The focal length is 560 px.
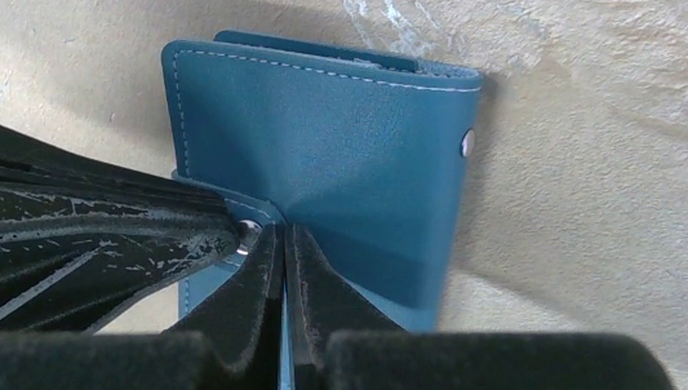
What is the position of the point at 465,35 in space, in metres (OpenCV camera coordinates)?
(0.027, -0.037, 0.130)

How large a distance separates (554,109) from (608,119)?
11 millimetres

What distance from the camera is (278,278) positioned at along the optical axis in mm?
104

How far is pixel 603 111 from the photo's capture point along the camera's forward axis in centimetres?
12.5

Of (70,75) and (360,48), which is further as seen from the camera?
(70,75)

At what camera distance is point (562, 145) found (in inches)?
5.18

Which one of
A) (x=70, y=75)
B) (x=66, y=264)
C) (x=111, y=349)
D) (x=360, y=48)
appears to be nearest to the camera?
(x=111, y=349)

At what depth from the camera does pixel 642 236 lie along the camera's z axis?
13.3cm

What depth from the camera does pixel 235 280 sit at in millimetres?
101

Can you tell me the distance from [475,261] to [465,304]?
14mm

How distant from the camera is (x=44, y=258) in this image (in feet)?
0.378

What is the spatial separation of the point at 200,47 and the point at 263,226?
1.93 inches

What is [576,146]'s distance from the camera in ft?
0.428

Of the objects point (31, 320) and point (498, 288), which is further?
point (498, 288)

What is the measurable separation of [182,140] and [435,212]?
0.231ft

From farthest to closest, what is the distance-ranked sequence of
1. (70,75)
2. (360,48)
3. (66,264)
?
1. (70,75)
2. (360,48)
3. (66,264)

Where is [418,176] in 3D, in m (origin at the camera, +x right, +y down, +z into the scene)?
(0.017, -0.004, 0.132)

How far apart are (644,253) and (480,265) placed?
0.037 m

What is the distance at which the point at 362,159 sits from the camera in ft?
0.444

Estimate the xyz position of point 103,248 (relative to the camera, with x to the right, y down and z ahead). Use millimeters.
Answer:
(-54, 12, 121)

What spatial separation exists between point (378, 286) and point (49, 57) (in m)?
0.137

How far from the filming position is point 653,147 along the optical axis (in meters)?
0.124

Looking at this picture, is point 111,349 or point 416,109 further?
point 416,109
